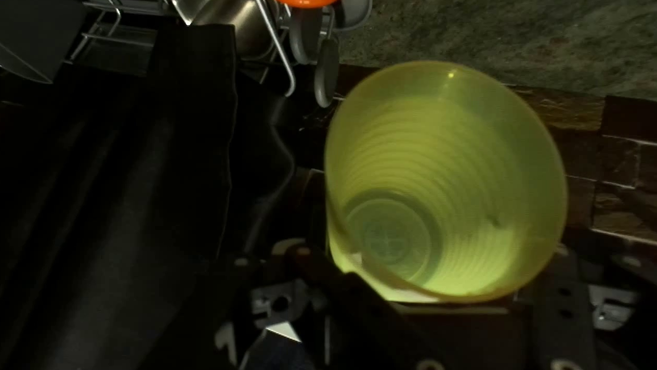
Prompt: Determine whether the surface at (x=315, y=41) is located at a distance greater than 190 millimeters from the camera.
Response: yes

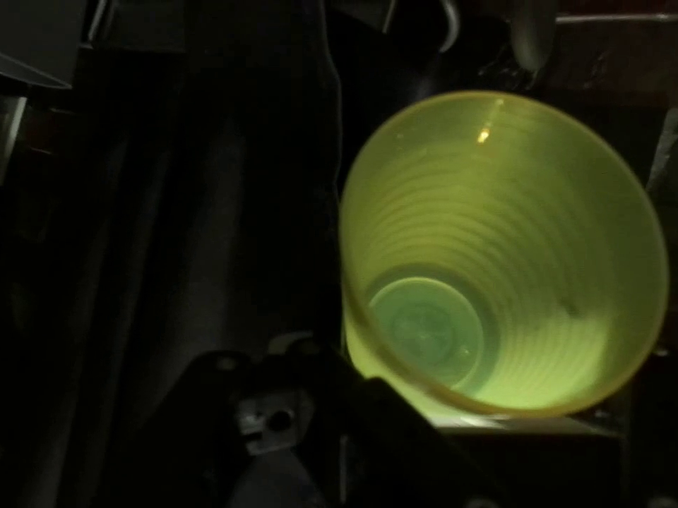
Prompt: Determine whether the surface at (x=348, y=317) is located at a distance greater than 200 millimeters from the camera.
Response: no

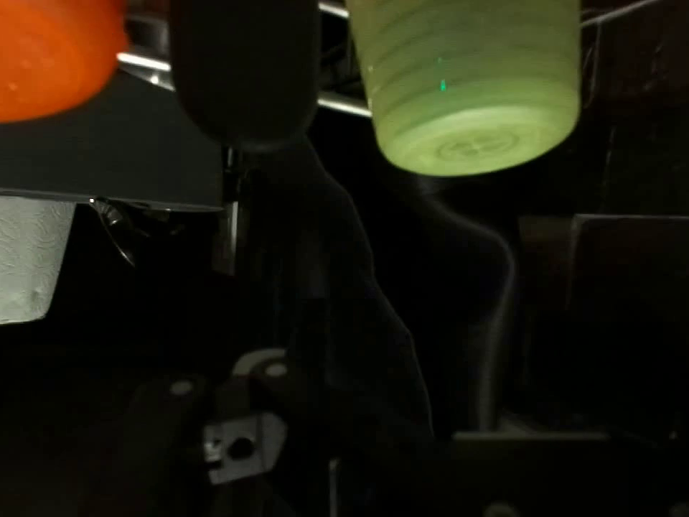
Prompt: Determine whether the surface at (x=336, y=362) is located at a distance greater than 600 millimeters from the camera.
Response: no

